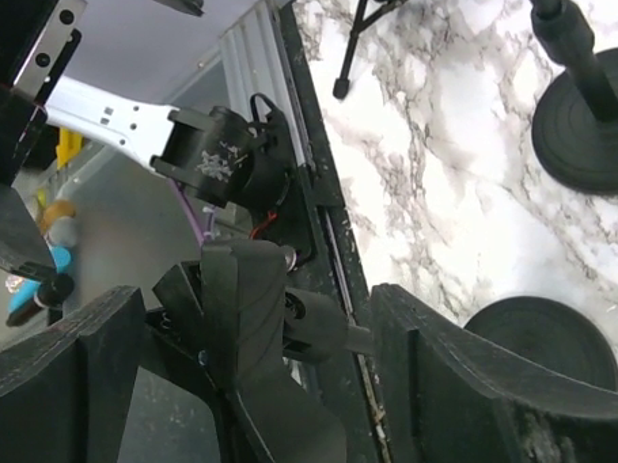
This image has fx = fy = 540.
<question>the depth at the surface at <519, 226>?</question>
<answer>about 16.5in</answer>
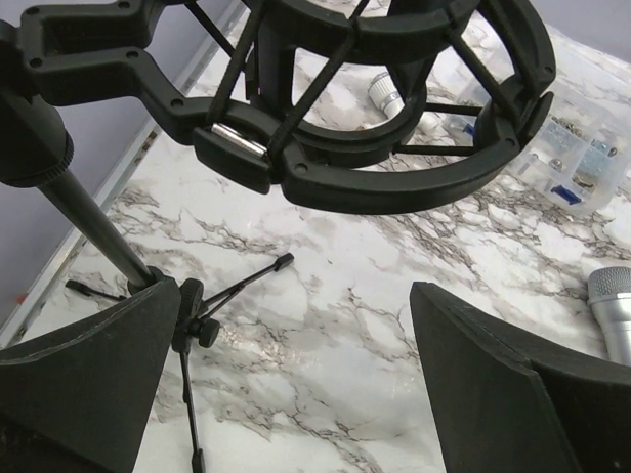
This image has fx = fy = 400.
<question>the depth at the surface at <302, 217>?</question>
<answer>about 16.2in</answer>
